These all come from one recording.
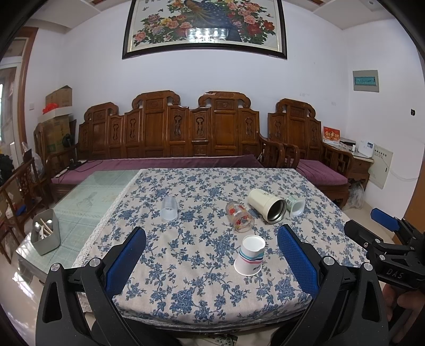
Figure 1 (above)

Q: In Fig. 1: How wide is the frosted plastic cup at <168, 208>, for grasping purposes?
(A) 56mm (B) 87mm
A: (A)
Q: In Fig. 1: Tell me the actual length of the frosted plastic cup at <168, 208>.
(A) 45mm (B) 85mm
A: (B)
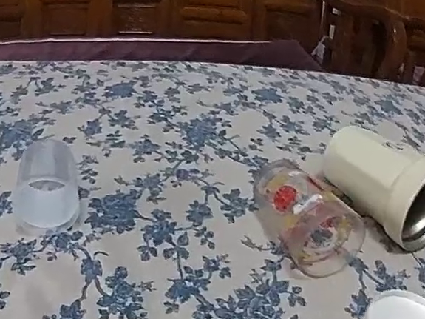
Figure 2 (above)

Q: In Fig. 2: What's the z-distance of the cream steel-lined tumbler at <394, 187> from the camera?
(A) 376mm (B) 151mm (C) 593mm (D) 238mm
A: (A)
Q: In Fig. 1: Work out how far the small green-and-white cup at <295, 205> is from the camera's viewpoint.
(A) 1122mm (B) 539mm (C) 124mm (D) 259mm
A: (B)
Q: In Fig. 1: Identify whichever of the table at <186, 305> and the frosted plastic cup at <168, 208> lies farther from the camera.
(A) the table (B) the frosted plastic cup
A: (B)
